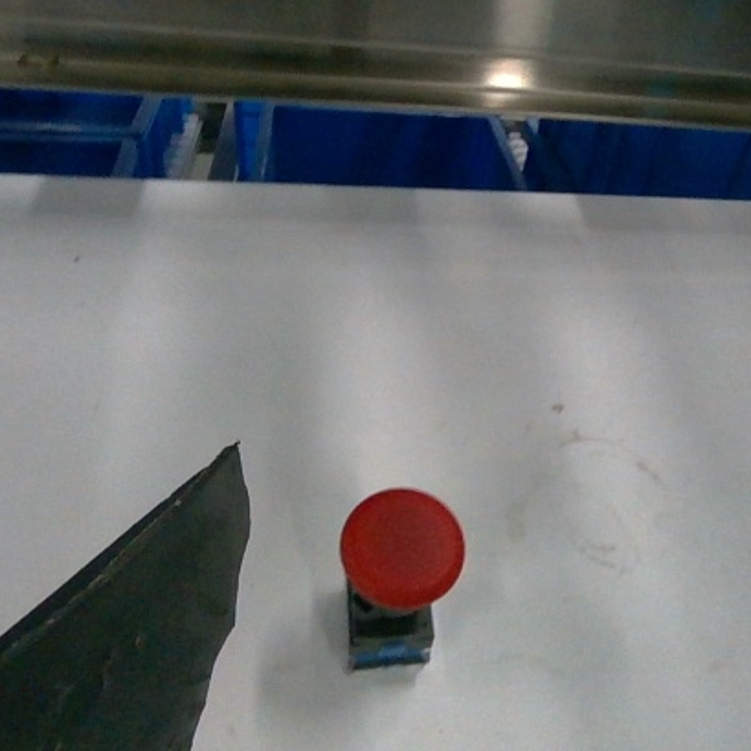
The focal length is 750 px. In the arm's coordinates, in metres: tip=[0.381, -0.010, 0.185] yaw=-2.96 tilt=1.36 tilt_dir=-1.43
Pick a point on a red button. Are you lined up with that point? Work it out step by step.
Red button: pixel (399, 549)
Where the gripper would land, going straight down: below the image
Error right in the image ≈ -0.015 m
Error up in the image ≈ 0.061 m
Image right, in the arm's axes = (cos(yaw), sin(yaw)) = (cos(-2.96), sin(-2.96)) = (-0.984, -0.181)
Image up, in the arm's axes = (-sin(yaw), cos(yaw)) = (0.181, -0.984)
Move = error right * image right + error up * image up = -0.015 * (-0.984, -0.181) + 0.061 * (0.181, -0.984) = (0.026, -0.057) m
Target = tip + move = (0.381, -0.010) + (0.026, -0.057) = (0.407, -0.067) m
Length of the move = sqrt(0.026^2 + (-0.057)^2) = 0.063 m
Lined up (within 0.02 m)? 0.063 >= 0.02, so no
